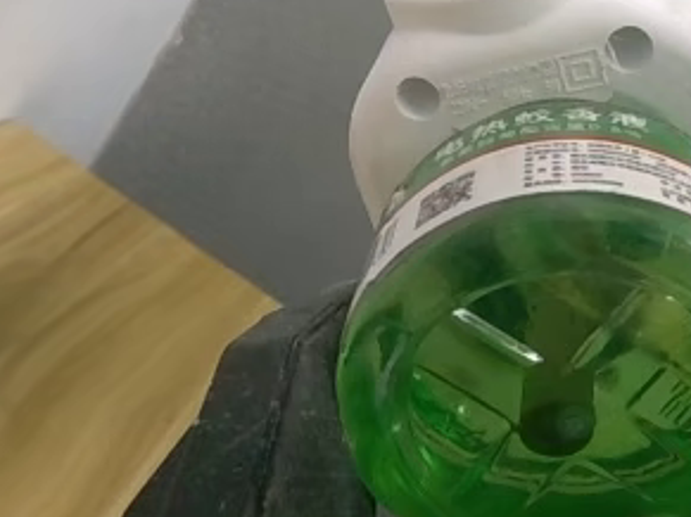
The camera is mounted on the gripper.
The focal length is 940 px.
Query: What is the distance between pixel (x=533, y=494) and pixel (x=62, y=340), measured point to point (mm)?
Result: 396 mm.
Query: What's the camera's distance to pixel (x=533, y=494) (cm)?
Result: 9.1 cm.
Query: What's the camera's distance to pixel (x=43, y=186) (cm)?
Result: 54.2 cm.
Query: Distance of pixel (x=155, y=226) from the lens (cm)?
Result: 58.0 cm.
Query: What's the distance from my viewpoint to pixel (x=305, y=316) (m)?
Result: 0.096 m.
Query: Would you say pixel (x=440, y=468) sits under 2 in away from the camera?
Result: No.
